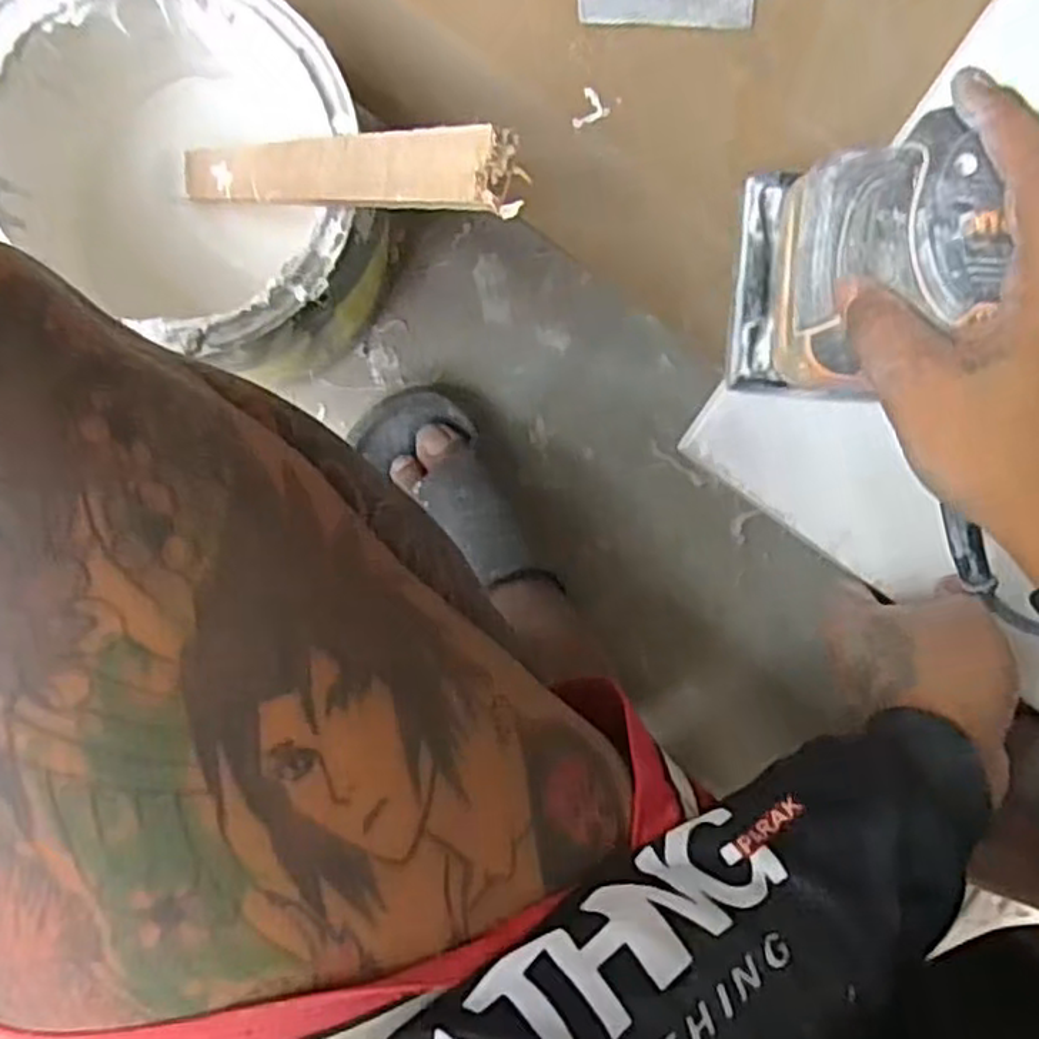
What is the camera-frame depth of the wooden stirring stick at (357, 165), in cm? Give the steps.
Opposite edges: (184, 159), (529, 176)
Physical size across the line of sight: about 14.1 cm
Size in pixels = sqrt((529 - 184)^2 + (176 - 159)^2) = 345 px
Focal length: about 910 px
Depth = focal length * physical size / size in pixels = 910 * 14.1 / 345 = 37.2 cm
